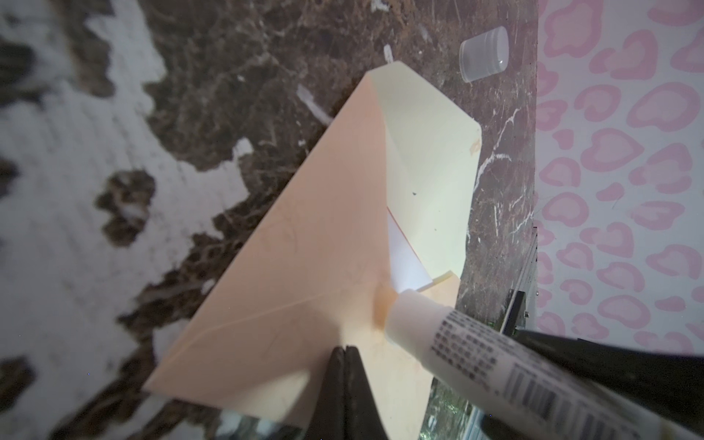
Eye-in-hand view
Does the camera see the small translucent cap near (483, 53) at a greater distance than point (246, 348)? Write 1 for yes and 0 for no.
1
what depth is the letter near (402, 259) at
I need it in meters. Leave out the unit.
0.127
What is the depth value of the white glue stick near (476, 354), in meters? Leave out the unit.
0.080
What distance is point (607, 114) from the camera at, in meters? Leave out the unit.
0.431
